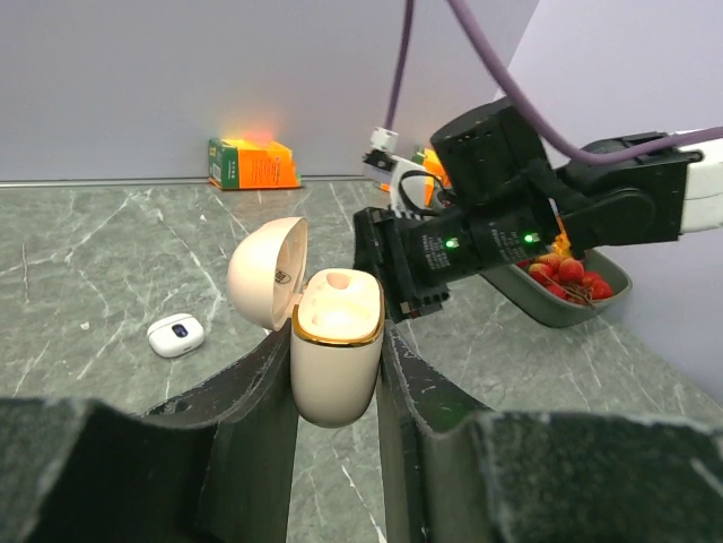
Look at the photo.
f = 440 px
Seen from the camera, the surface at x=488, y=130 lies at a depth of 301 millimetres.
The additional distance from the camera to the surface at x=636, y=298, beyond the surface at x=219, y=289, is 235 millimetres.
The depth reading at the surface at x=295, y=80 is 744 millimetres.
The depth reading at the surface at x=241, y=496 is 68 millimetres.
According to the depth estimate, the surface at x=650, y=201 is 282 millimetres from the camera.
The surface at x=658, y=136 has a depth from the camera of 305 millimetres.
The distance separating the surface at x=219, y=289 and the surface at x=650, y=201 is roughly 460 millimetres.
